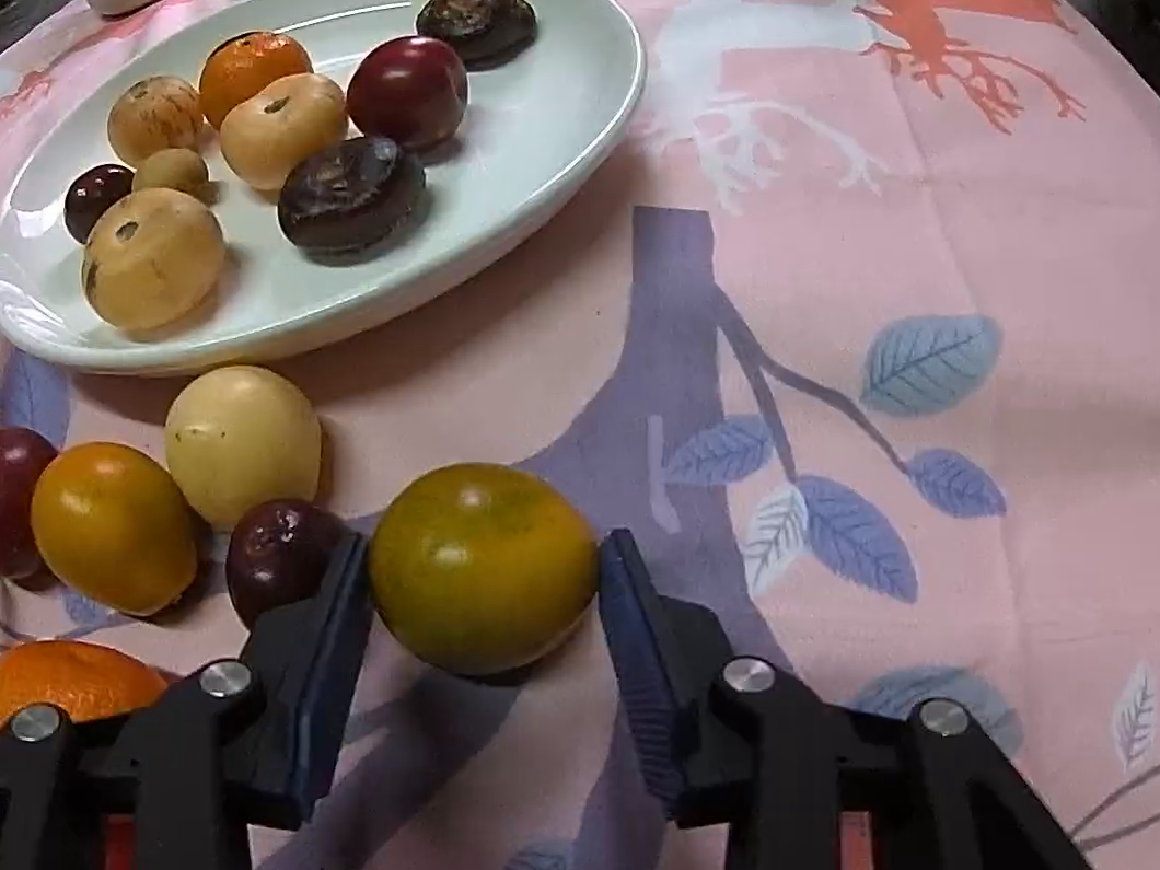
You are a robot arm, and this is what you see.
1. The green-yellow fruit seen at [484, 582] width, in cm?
Best guess: 4cm.
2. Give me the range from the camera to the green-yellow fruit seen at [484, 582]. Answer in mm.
Around 105mm.
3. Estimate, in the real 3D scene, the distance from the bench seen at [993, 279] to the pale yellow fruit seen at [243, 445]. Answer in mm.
Around 200mm, point to point.
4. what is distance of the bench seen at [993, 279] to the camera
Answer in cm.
Close to 15cm.
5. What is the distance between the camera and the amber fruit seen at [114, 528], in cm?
12cm from the camera.
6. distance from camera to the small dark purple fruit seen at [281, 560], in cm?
About 12cm from the camera.
